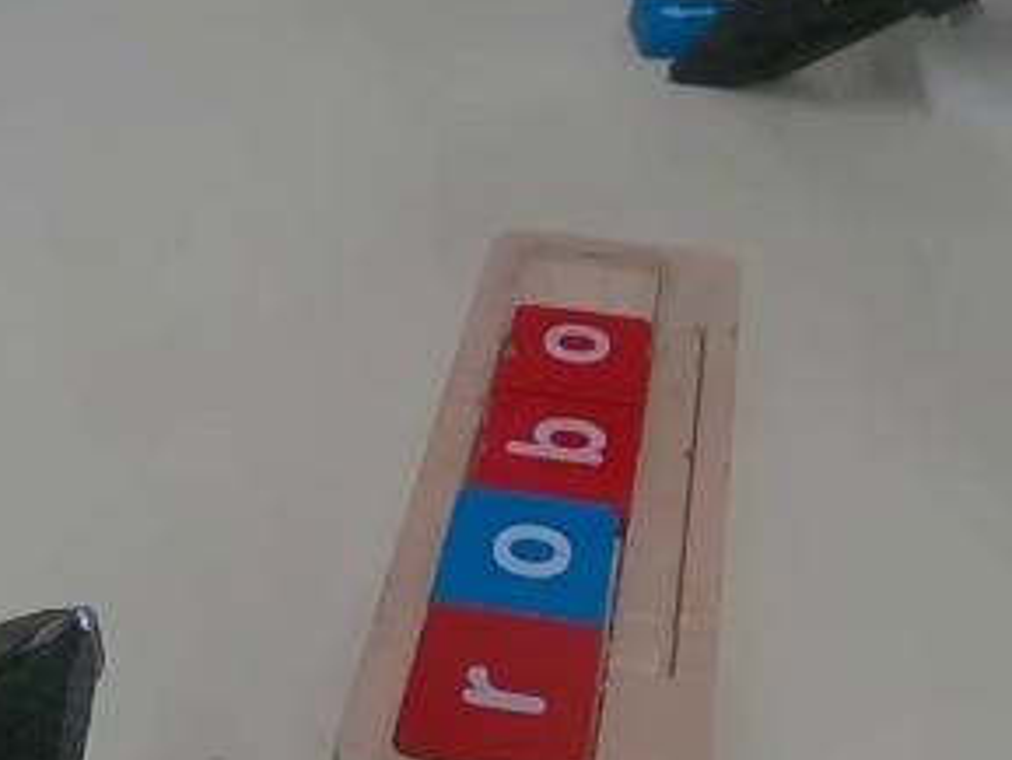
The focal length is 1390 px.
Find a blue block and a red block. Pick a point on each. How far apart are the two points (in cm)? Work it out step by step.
Blue block: at (530, 555), depth: about 22.1 cm
Red block: at (506, 691), depth: about 20.3 cm
Offset in the image plane: about 2.0 cm
Depth offset = 22.1 - 20.3 = 1.8 cm
Distance = sqrt(offset in the image plane^2 + depth offset^2) = sqrt(2.0^2 + 1.8^2) = 2.7 cm
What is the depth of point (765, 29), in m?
0.355
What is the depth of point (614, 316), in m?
0.275
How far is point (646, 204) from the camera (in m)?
0.321
